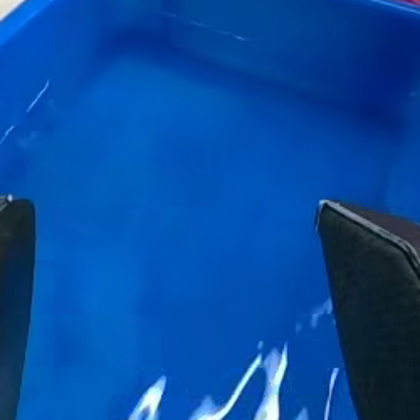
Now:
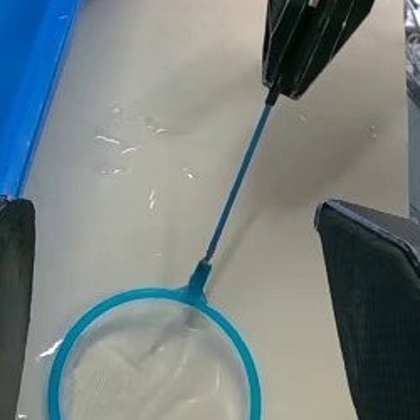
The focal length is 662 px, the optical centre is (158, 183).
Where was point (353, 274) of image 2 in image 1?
on the gripper
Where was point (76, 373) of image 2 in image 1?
out of view
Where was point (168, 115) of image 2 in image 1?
out of view
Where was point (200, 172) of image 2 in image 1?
out of view
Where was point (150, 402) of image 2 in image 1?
out of view
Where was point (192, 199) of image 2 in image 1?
out of view
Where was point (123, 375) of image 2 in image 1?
out of view
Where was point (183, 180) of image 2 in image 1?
out of view
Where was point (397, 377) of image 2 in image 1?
on the gripper
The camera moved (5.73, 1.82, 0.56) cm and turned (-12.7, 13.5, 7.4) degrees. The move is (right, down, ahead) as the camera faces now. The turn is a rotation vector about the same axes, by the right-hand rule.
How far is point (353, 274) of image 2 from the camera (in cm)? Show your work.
Same point in image 1: it moves with the camera, so can't triangulate
Estimated depth ≈ 8.5 cm
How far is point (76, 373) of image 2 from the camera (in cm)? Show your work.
Same point in image 1: out of view, so can't triangulate
Estimated depth ≈ 18.7 cm
